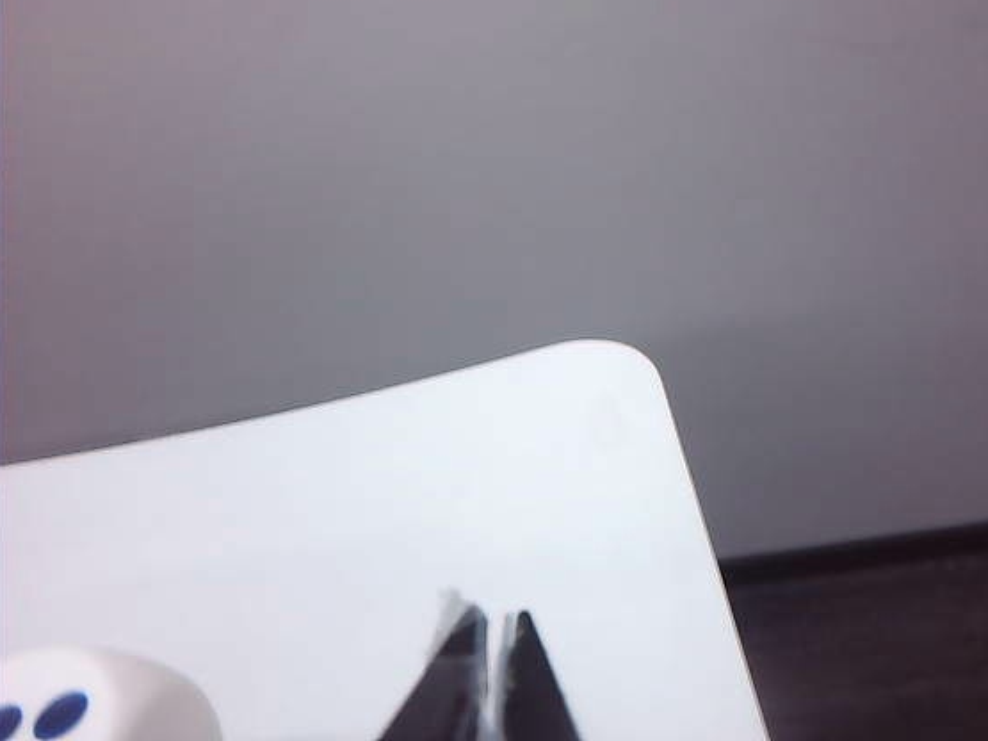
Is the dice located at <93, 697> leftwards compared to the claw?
Yes
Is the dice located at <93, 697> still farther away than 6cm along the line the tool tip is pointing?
Yes
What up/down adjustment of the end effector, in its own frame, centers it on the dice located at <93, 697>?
Down: 14.9cm
